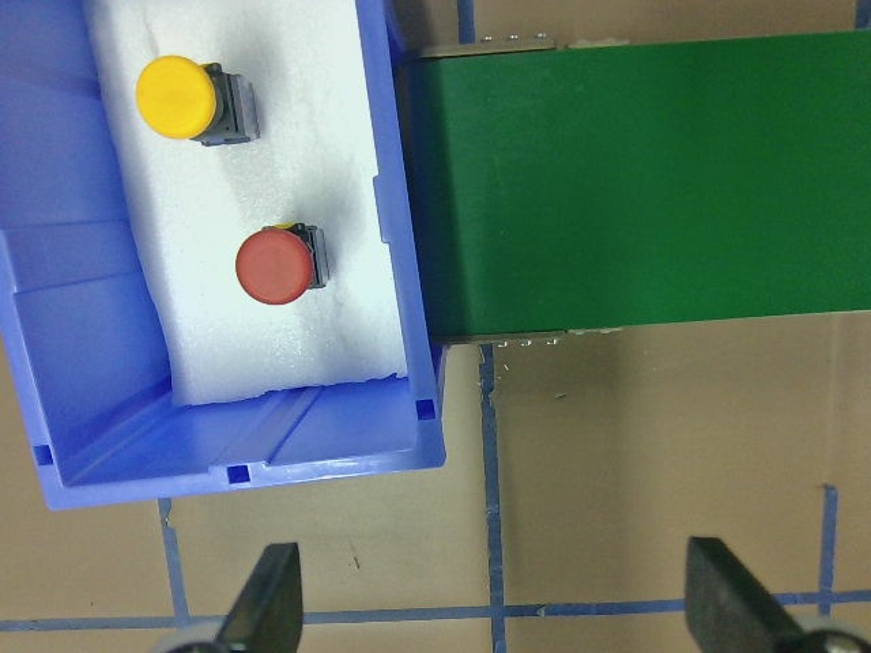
Operator: Gripper's leading side when heading for the yellow cap at (177, 101), camera view: left or right?
Options: right | left
Robot: left
Operator: Of the two sideways gaps around the yellow cap at (177, 101), is the gap to the left border the smaller one?
Options: yes | no
Robot: yes
